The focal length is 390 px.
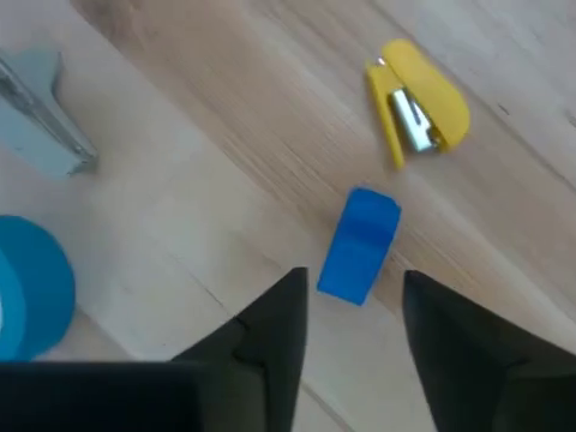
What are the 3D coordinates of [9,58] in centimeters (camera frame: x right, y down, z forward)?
(-10.9, -6.2, 16.2)

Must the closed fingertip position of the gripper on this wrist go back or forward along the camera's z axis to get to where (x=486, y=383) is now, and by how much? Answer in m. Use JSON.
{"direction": "back", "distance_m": 0.047}

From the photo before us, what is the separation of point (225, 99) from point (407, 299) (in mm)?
99

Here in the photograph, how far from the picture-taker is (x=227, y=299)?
0.511 feet

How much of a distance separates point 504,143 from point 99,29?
158 mm

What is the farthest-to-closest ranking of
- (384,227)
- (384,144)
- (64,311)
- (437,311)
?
(64,311)
(384,144)
(384,227)
(437,311)

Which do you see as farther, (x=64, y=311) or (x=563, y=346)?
(x=64, y=311)

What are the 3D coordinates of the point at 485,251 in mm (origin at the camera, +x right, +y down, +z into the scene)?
(72, 13, 137)

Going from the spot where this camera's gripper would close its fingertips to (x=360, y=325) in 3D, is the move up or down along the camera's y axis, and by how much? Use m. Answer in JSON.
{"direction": "down", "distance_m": 0.023}

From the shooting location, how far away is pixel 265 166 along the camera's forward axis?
0.149 m

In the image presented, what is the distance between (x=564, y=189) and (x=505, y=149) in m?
0.025

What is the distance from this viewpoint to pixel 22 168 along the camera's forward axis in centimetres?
16.7

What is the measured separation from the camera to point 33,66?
0.162 metres

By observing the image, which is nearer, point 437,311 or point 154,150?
point 437,311

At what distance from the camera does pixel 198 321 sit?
0.159m

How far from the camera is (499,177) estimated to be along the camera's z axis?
134 mm

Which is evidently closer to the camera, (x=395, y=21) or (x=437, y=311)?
(x=437, y=311)

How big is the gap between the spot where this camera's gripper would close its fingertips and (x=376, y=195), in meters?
0.031

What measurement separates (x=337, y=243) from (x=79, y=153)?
101mm

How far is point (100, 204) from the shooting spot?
0.532 ft

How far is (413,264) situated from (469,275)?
0.021m

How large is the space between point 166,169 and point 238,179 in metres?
0.029

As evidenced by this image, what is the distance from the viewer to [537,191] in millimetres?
132

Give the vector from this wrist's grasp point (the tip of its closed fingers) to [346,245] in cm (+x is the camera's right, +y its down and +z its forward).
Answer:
(-0.1, -0.9, 1.5)

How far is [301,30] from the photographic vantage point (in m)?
0.142

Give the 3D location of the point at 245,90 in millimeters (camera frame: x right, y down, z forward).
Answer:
(-16, -47, 148)

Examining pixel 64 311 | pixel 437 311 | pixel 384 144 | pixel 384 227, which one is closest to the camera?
pixel 437 311
